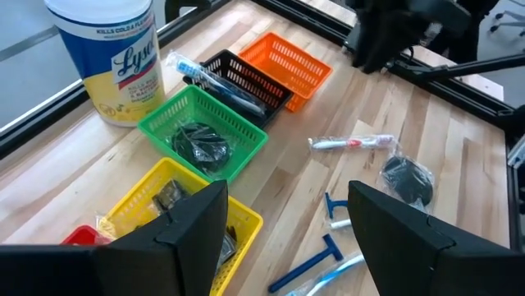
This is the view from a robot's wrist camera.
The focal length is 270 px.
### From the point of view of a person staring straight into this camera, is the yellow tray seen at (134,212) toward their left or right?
right

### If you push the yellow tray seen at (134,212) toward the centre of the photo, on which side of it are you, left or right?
left

